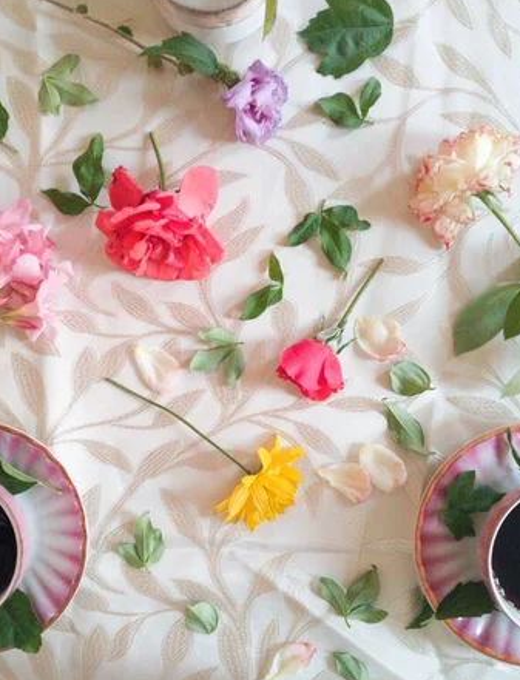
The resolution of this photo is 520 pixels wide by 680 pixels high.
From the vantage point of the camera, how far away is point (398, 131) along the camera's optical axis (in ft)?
2.36

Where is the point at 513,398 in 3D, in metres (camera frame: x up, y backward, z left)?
(-0.05, -0.71, -0.23)

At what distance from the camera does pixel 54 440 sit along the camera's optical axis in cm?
70

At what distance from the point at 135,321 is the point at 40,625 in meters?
0.28

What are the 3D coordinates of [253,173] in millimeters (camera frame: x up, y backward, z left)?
(153, -716, 6)

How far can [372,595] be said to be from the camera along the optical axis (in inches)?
27.1

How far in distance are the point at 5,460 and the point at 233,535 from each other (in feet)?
0.71

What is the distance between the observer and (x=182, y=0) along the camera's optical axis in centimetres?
62

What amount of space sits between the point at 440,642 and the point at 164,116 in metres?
0.55

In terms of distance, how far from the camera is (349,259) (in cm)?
71

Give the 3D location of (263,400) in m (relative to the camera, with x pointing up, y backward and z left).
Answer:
(-0.06, -0.71, 0.00)

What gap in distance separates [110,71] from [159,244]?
189 millimetres

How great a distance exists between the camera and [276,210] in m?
0.71

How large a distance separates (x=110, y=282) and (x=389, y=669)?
44 cm

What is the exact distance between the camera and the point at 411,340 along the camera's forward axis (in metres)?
0.71

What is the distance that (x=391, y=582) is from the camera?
0.69 meters

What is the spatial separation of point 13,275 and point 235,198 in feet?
0.69

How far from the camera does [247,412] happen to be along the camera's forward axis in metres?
0.71
